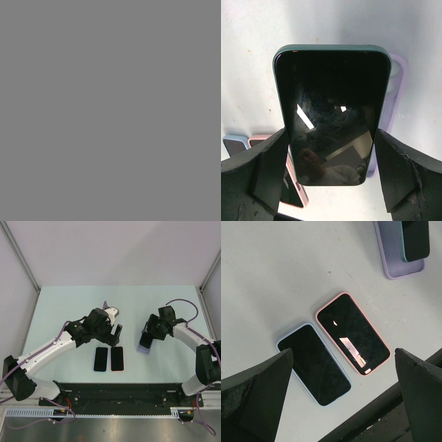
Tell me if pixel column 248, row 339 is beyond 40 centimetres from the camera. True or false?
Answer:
False
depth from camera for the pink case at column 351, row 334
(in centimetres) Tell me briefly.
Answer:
Somewhere near 32.1 centimetres.
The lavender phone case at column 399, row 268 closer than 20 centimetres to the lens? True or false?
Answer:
False
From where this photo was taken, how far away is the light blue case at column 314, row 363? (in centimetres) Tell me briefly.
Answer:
Looks like 32.4 centimetres.
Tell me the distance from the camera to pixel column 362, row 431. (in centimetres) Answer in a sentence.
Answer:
I'd estimate 35.7 centimetres.
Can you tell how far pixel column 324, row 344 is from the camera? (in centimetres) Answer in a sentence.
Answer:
I'd estimate 31.9 centimetres.
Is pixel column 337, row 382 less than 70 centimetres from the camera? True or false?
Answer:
True
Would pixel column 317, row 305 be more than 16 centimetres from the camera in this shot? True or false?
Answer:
True
